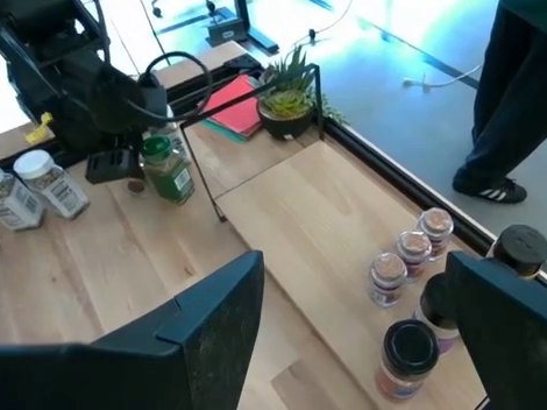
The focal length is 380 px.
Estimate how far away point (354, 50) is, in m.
2.414
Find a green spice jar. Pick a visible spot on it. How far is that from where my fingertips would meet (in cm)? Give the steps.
Where the fingertips would meet: at (358, 266), depth: about 10.9 cm
Green spice jar: at (165, 167), depth: about 53.8 cm
Forward = object depth - fingertip depth = 53.8 - 10.9 = 42.9 cm
Right of the fingertips: about -23.5 cm
Down from the fingertips: about -6.8 cm
Straight-line distance = sqrt(forward^2 + right^2 + down^2) = sqrt(42.9^2 + (-23.5)^2 + (-6.8)^2) = 49.4 cm
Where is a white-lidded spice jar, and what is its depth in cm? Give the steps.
Pixel: (43, 176)
Edges: (40, 194), (64, 171)
Size in the image = sqrt((64 - 40)^2 + (194 - 171)^2) = 33 px
Physical size: about 4.5 cm
Distance = focal length * physical size / size in the image = 380 * 4.5 / 33 = 51.8 cm
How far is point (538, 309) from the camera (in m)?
0.069
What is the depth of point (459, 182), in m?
1.575
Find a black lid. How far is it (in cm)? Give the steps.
Pixel: (411, 345)
Edges: (406, 321), (415, 374)
Size in the image = sqrt((415 - 406)^2 + (374 - 321)^2) = 54 px
Physical size: about 4.0 cm
Distance = focal length * physical size / size in the image = 380 * 4.0 / 54 = 28.1 cm
